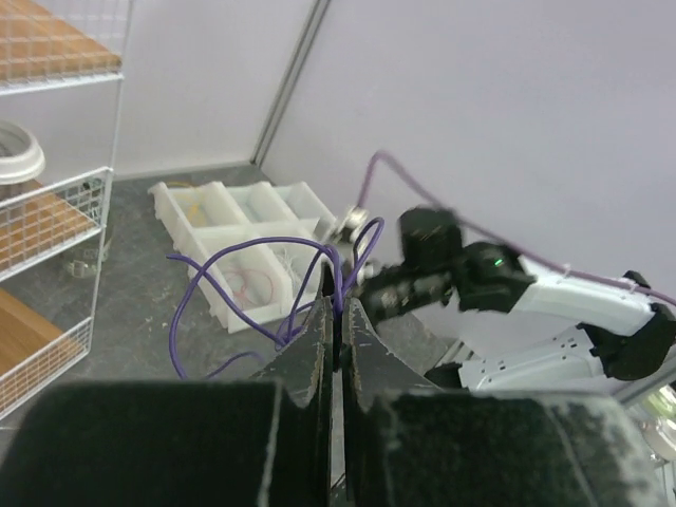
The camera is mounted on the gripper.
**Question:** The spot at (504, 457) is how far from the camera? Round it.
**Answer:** Approximately 3 cm.

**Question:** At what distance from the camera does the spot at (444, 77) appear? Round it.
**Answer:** Approximately 84 cm.

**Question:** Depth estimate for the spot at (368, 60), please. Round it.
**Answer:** Approximately 93 cm.

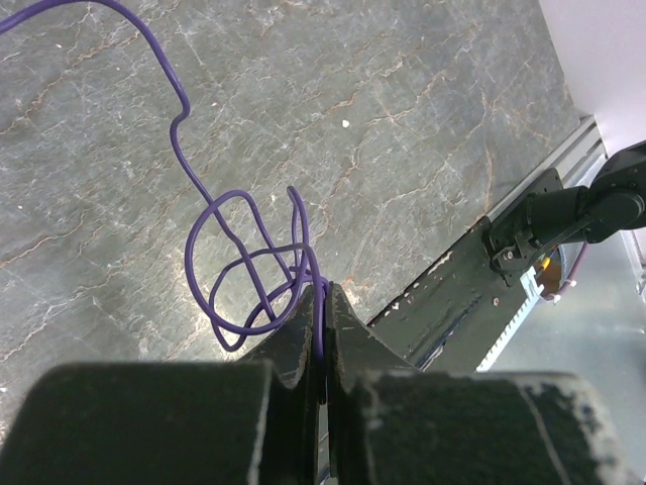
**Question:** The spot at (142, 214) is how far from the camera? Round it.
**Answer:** Approximately 23 cm.

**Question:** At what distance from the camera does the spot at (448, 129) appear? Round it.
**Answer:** Approximately 41 cm.

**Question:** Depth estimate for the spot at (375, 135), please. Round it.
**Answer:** Approximately 35 cm.

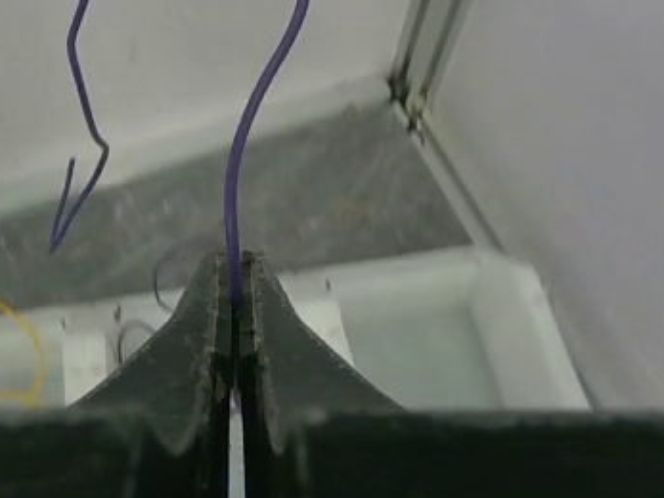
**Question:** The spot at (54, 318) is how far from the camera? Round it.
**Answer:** Approximately 41 cm.

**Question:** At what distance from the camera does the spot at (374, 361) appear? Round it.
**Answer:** Approximately 46 cm.

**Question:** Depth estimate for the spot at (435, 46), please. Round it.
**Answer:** Approximately 55 cm.

